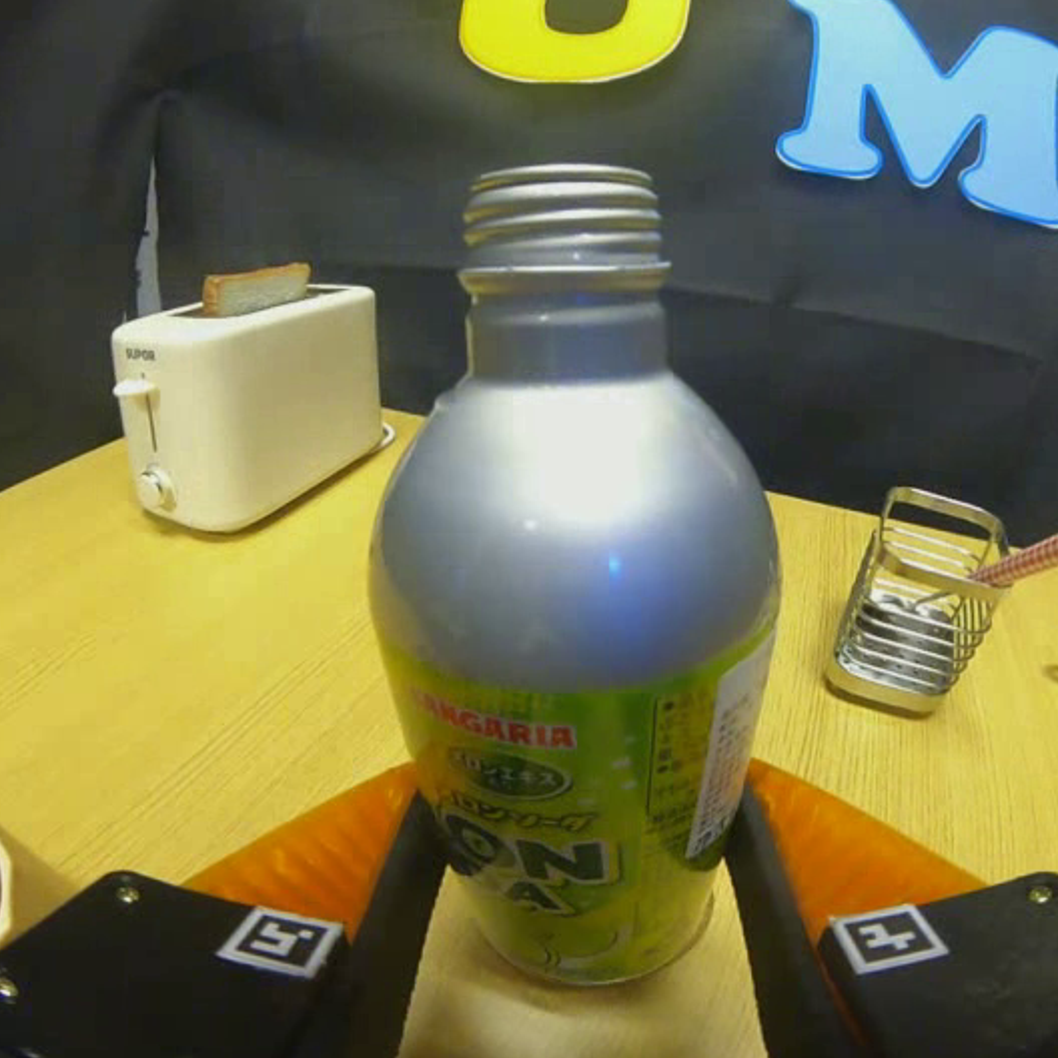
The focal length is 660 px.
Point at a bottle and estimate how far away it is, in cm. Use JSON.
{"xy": [574, 606], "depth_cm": 7.6}
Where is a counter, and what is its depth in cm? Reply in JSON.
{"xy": [137, 666], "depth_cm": 29.9}
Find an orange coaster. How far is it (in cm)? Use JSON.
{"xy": [848, 846], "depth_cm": 9.9}
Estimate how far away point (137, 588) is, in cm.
36.4
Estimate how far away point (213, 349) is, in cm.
37.5
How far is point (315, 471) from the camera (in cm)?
49.6
